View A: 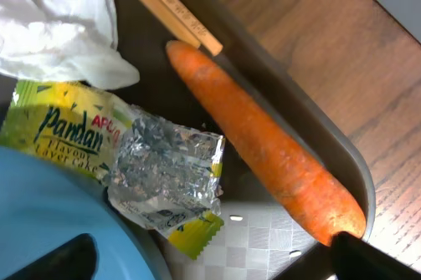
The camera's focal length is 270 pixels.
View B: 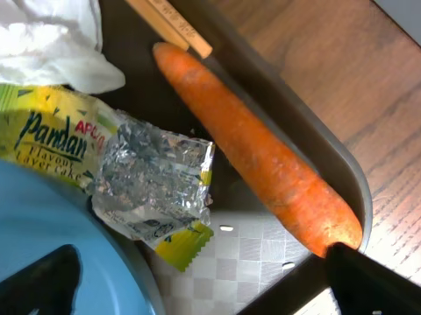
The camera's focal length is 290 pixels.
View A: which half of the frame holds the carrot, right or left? right
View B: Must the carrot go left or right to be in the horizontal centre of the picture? left
